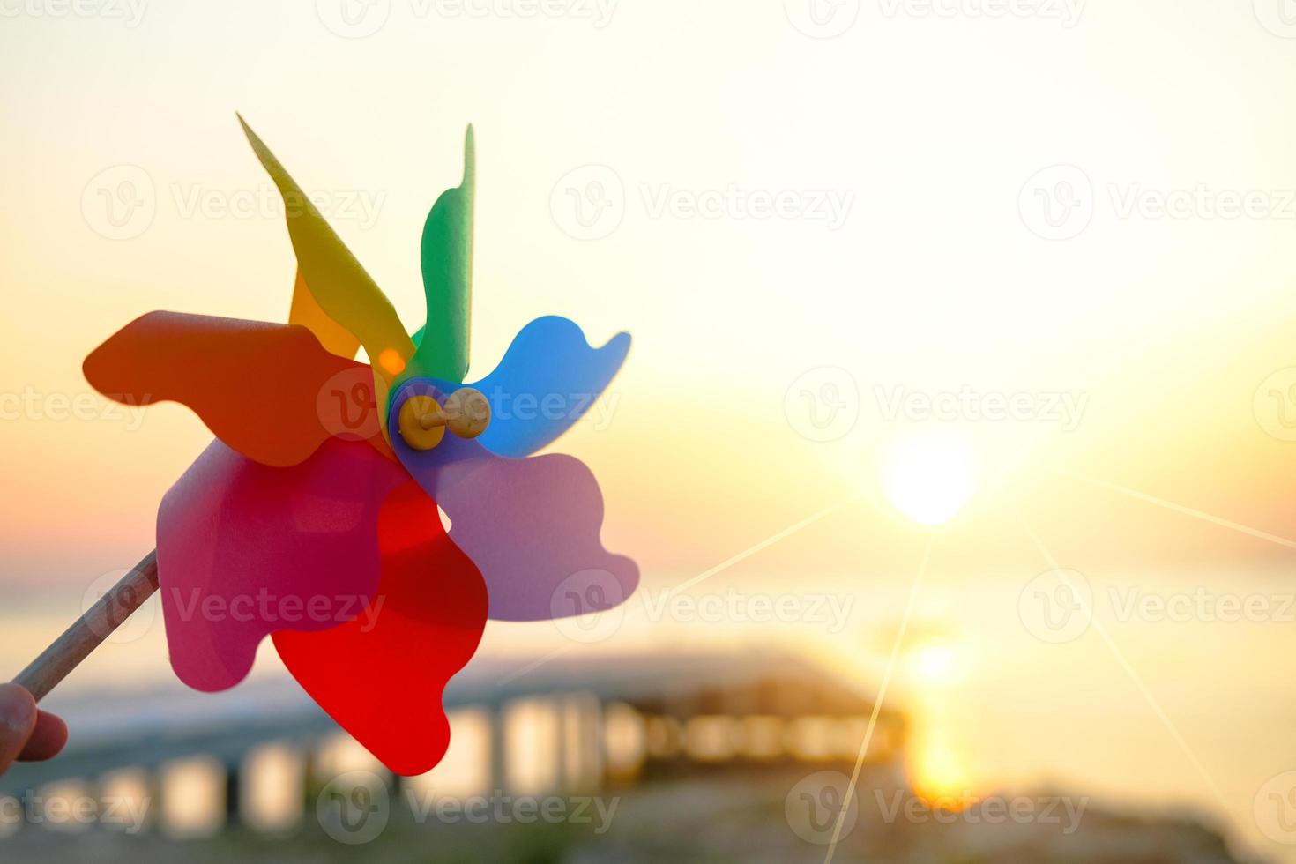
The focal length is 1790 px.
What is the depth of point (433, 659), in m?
0.670
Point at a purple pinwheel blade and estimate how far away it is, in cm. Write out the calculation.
Location: (521, 525)
Edges: (391, 408), (614, 605)
Size in pixels = √((614 - 391)² + (605 - 408)²) = 298 px
Physical size ≈ 11.3 cm
Depth = focal length · physical size / size in pixels = 1790 · 11.3 / 298 = 67.9 cm
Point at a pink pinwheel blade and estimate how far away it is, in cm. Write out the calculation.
Location: (266, 554)
Edges: (167, 636), (385, 458)
Size in pixels = √((385 - 167)² + (636 - 458)²) = 281 px
Physical size ≈ 9.9 cm
Depth = focal length · physical size / size in pixels = 1790 · 9.9 / 281 = 63.1 cm
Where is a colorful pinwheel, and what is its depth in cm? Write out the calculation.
Location: (369, 480)
Edges: (240, 118), (437, 761)
Size in pixels = √((437 - 240)² + (761 - 118)²) = 673 px
Physical size ≈ 24.8 cm
Depth = focal length · physical size / size in pixels = 1790 · 24.8 / 673 = 66.0 cm
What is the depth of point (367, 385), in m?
0.659
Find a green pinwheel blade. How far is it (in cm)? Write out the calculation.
Location: (447, 279)
Edges: (437, 377), (471, 126)
Size in pixels = √((471 - 437)² + (377 - 126)²) = 253 px
Physical size ≈ 9.8 cm
Depth = focal length · physical size / size in pixels = 1790 · 9.8 / 253 = 69.3 cm
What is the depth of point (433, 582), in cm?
67.5
